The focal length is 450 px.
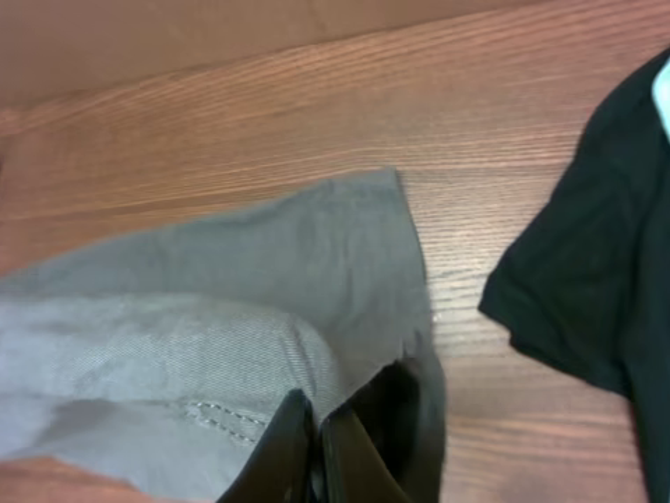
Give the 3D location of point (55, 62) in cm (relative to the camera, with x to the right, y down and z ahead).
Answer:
(-31.7, -21.5, 49.5)

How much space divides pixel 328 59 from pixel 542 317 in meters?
0.327

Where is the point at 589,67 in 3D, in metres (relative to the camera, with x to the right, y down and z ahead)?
(0.226, -0.163, 0.408)

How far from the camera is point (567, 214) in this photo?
1.225 ft

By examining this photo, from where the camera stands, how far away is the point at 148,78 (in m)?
0.533

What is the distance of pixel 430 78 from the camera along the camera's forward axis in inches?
17.45

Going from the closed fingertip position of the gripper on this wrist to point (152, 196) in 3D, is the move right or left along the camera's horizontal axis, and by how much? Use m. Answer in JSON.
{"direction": "left", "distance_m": 0.199}

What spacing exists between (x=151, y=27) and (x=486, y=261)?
39.8cm

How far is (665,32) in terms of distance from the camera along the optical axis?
0.398 meters

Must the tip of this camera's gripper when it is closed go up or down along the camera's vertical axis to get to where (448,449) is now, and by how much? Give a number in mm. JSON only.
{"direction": "down", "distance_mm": 126}

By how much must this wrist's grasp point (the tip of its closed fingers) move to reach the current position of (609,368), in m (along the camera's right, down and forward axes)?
(0.206, 0.051, 0.245)

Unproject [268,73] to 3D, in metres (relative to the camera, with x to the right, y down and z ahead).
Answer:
(-0.073, -0.195, 0.492)

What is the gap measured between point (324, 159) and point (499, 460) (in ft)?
1.004

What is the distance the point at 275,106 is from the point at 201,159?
0.326ft

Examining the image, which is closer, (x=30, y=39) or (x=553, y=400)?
(x=553, y=400)

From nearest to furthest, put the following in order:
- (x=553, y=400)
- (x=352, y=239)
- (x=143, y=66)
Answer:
(x=553, y=400), (x=352, y=239), (x=143, y=66)

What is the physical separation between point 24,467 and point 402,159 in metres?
0.506

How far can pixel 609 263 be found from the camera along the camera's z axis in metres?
0.358

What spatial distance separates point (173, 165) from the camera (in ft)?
1.632

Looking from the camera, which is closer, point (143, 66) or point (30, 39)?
point (30, 39)

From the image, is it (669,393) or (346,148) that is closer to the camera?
(669,393)

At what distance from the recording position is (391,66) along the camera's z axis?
1.499 feet

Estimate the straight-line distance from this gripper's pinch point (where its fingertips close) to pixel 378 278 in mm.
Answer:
324

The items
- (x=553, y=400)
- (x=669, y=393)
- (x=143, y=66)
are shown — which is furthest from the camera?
(x=143, y=66)

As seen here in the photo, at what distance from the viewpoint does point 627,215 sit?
36.1cm

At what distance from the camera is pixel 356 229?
0.430 meters

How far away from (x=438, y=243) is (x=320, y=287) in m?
0.115
